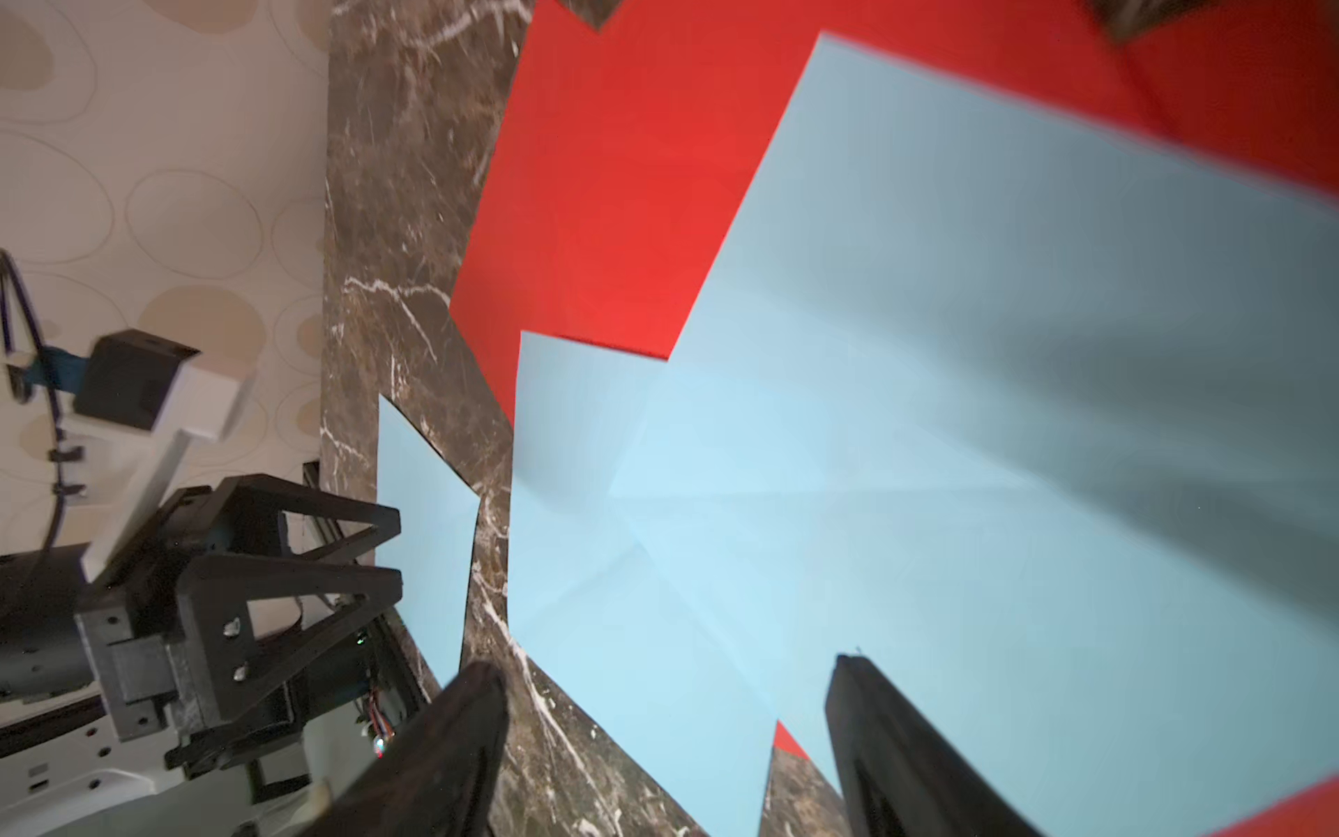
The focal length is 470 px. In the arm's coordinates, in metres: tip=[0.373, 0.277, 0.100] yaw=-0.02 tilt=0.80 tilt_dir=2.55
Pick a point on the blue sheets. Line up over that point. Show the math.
Blue sheets: at (1015, 363)
Spot straight below the gripper: (834, 562)
Offset right in the picture ≈ 0.047 m
Offset up in the picture ≈ 0.062 m
Picture right, in the arm's axes = (cos(yaw), sin(yaw)) = (cos(-0.02), sin(-0.02)) = (1.000, -0.020)
Picture up, in the arm's axes = (-sin(yaw), cos(yaw)) = (0.020, 1.000)
Move = offset right × picture right + offset up × picture up = 0.047 × (1.000, -0.020) + 0.062 × (0.020, 1.000) = (0.048, 0.061) m
Goal = tip + move = (0.373, 0.277) + (0.048, 0.061) = (0.421, 0.338) m
Distance to move = √(0.048² + 0.061²) = 0.078 m
Lined up already (within 0.02 m)? 0.078 ≥ 0.02, so no
